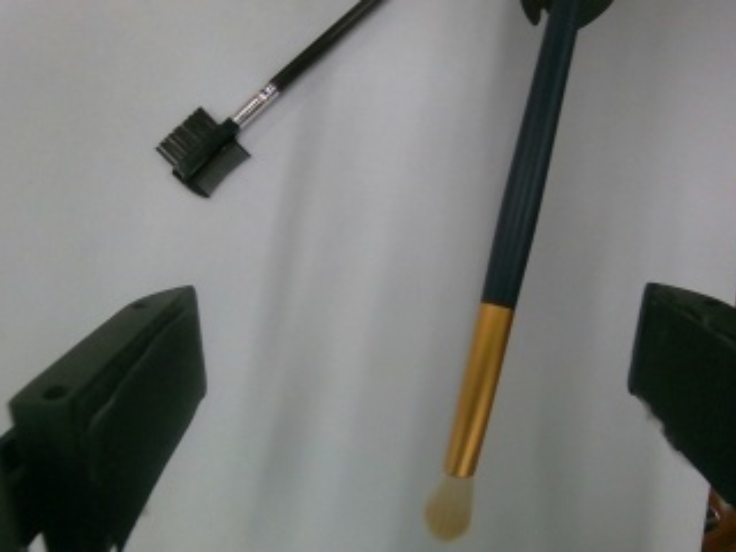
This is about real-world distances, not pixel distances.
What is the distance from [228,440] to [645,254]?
6.81 inches

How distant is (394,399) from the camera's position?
0.18 m

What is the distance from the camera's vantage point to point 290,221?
0.606 feet

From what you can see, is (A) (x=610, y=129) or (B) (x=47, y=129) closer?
(B) (x=47, y=129)

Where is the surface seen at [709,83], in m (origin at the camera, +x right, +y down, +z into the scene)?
(0.147, -0.083, 0.214)

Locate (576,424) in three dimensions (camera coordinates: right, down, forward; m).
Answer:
(0.077, 0.055, 0.185)

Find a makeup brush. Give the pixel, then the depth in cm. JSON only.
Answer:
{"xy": [525, 219], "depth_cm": 10.3}

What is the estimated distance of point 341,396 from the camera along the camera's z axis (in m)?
0.18

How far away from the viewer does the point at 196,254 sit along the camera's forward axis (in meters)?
0.18

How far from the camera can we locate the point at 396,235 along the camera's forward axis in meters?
0.19

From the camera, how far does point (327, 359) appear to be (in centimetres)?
17.9

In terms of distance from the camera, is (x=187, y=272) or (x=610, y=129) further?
(x=610, y=129)

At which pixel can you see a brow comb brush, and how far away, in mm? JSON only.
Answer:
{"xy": [203, 150], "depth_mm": 181}

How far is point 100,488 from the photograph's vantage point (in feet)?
0.20

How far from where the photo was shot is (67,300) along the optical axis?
172 millimetres

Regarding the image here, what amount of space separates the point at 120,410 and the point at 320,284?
0.391ft

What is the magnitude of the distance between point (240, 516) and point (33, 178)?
0.457 feet

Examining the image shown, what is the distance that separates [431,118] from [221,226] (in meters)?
0.09

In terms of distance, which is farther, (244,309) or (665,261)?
(665,261)
